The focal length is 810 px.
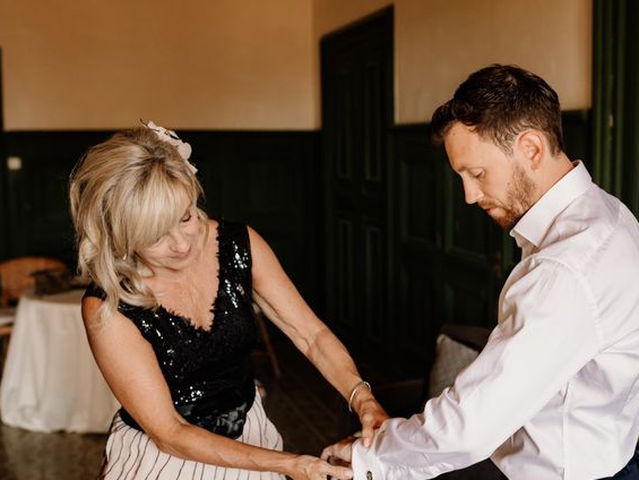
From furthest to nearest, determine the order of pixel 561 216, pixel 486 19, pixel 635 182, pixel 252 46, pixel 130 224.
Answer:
pixel 252 46 → pixel 486 19 → pixel 635 182 → pixel 130 224 → pixel 561 216

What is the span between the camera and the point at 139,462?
208cm

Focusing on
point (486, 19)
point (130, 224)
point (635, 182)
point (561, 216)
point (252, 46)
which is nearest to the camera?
point (561, 216)

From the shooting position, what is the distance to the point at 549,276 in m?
1.49

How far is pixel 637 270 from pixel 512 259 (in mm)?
2537

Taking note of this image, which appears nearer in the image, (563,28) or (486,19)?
(563,28)

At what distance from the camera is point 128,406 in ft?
6.48

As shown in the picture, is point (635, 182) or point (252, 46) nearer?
point (635, 182)

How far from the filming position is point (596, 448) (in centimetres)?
160

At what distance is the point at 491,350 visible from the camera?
5.10ft

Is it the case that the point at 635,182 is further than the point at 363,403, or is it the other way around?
the point at 635,182

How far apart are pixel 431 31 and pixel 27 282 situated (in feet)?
12.0

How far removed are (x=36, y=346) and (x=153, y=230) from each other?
12.4 feet

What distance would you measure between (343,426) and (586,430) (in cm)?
198

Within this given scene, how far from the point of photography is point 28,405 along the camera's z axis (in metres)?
5.33

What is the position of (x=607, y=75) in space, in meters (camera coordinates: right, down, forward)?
(1.19, -0.68, 3.30)

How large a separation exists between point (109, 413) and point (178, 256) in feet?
11.3

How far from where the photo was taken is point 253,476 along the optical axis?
213cm

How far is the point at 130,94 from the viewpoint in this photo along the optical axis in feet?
23.1

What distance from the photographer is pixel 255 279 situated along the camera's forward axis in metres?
2.27

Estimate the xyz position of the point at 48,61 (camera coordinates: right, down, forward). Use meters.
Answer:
(-2.28, -1.50, 6.82)

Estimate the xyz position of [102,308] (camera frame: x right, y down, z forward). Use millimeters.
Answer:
(-521, 164, 1947)

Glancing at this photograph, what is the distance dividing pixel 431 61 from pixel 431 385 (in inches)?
90.3
